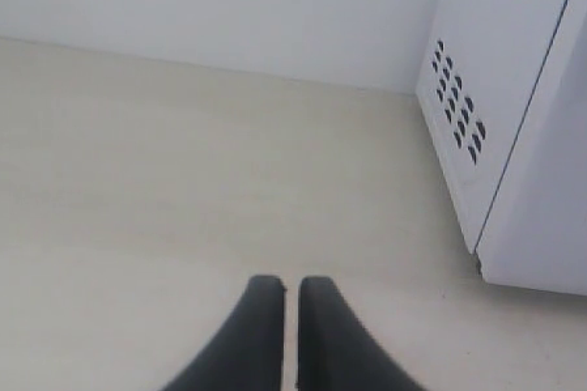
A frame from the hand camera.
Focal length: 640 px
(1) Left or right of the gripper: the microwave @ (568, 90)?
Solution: right
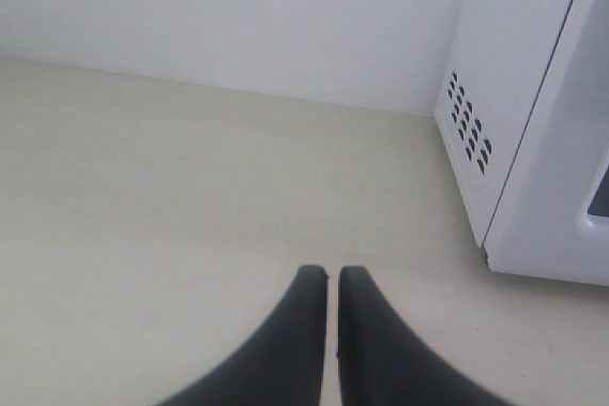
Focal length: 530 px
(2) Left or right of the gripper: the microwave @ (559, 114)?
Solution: right
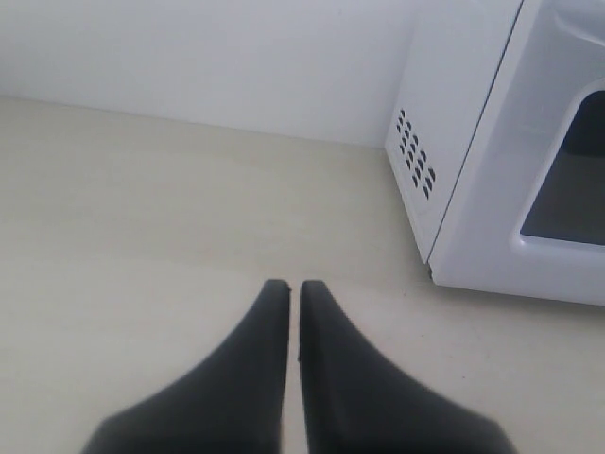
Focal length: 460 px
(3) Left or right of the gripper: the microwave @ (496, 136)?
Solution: right
